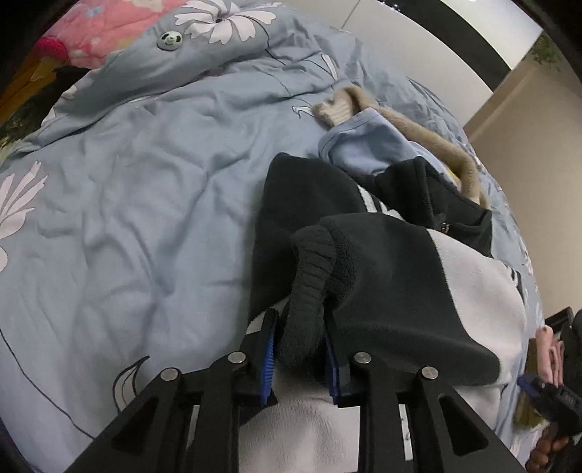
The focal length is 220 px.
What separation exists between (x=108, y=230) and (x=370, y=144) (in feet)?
0.794

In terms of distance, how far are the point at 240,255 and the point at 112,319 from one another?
4.24 inches

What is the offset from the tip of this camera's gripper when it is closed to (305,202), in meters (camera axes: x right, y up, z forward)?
(0.008, 0.069, 0.016)

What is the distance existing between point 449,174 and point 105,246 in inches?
13.76

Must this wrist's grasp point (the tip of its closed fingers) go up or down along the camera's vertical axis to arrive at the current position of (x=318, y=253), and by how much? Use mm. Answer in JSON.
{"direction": "up", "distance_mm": 35}

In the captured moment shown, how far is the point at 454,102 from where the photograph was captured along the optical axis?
91.1 cm

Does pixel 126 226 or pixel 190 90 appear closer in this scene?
pixel 126 226

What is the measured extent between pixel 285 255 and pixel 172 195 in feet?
0.309

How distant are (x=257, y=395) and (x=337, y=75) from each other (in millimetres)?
527

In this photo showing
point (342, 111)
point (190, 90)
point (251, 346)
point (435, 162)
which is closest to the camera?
point (251, 346)

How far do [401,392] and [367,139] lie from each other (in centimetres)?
21.3

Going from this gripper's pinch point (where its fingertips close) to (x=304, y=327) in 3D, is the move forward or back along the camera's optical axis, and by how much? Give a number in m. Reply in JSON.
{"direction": "back", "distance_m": 0.033}

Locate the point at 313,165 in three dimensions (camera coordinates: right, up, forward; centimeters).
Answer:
(1.4, 6.6, 15.6)

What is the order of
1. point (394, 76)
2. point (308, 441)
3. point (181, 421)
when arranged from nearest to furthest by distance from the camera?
1. point (181, 421)
2. point (308, 441)
3. point (394, 76)

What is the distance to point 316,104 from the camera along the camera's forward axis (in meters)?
0.291

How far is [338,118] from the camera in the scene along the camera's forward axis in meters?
0.272

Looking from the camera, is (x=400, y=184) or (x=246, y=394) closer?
(x=246, y=394)

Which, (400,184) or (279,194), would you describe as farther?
(400,184)

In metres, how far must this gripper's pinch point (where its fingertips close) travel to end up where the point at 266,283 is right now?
0.024

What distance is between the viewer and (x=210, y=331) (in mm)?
140

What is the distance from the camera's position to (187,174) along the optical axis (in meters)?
0.149

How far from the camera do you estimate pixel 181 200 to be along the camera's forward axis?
0.145m

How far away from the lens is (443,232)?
8.03 inches

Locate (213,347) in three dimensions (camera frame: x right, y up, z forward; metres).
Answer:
(-0.055, -0.063, 0.136)

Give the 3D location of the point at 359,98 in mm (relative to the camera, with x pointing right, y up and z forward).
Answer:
(106, 251, 283)

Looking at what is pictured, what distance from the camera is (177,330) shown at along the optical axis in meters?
0.133

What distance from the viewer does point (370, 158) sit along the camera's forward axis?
201mm
